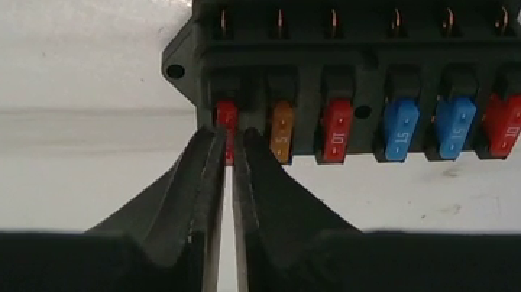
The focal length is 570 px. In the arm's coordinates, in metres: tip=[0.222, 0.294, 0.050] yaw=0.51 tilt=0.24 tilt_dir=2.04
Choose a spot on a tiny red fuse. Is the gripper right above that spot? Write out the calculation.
Tiny red fuse: at (226, 110)
Going straight down, the gripper lands at: (219, 59)
Error right in the picture ≈ 0.003 m
Error up in the picture ≈ 0.009 m (as if seen from straight overhead; perspective puts the point's pixel below the landing spot)
Picture right, in the arm's axes = (cos(yaw), sin(yaw)) = (cos(0.51), sin(0.51)) = (0.873, 0.488)
Picture up, in the arm's axes = (-sin(yaw), cos(yaw)) = (-0.488, 0.873)
Move = error right × picture right + error up × picture up = 0.003 × (0.873, 0.488) + 0.009 × (-0.488, 0.873) = (-0.002, 0.009) m
New position = tip + move = (0.222, 0.294) + (-0.002, 0.009) = (0.220, 0.303) m
Distance to move = √((-0.002)² + 0.009²) = 0.009 m
Lined up (within 0.02 m)? 0.009 < 0.02, so yes
